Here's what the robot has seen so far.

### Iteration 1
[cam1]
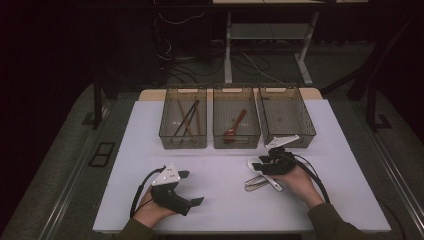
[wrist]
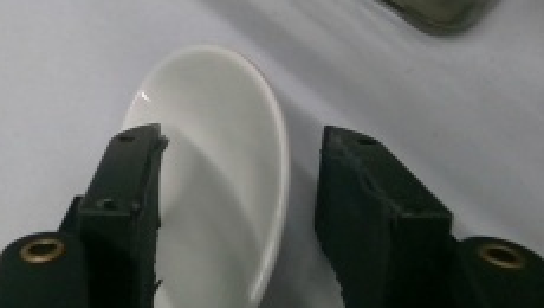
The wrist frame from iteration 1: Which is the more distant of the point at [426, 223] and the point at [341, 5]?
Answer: Comparing the point at [426, 223] with the point at [341, 5], the object at greater depth is the point at [341, 5].

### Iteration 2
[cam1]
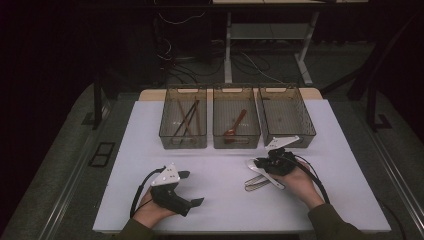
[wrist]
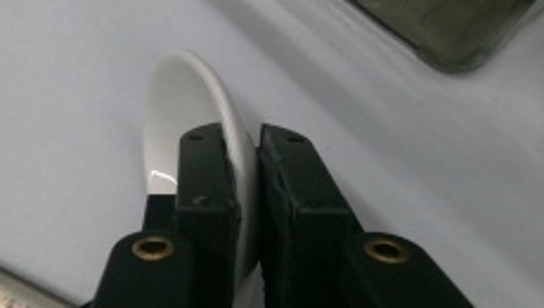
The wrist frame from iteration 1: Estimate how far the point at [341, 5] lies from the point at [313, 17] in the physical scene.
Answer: A string stretched from the point at [313, 17] to the point at [341, 5] would measure 0.3 inches.
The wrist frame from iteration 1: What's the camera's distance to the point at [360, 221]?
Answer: The point at [360, 221] lies at roughly 3.1 inches from the camera.
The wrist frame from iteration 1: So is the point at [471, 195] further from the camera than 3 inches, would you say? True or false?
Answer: True.
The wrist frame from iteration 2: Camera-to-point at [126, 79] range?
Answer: The distance from the camera to the point at [126, 79] is 5.4 inches.
